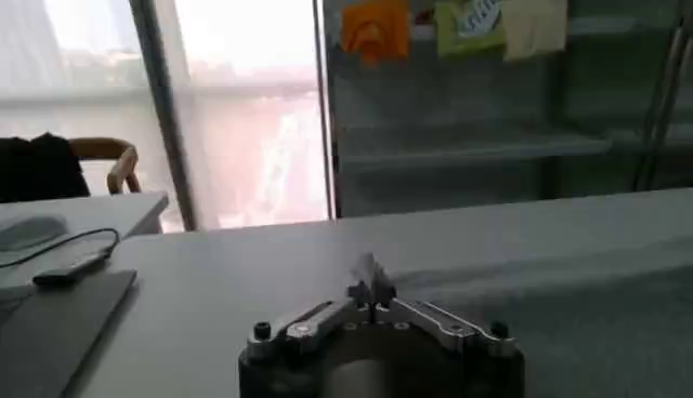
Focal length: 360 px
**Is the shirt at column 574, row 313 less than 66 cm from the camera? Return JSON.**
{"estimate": true}

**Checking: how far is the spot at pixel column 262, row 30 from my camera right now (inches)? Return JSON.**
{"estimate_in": 56.8}

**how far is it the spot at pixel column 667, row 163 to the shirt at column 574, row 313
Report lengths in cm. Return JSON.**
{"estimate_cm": 174.5}

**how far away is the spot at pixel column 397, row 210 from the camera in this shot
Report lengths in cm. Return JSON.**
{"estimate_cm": 154.4}

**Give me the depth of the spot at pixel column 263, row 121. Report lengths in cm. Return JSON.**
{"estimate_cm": 158.0}

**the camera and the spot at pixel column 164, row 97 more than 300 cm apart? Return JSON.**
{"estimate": false}

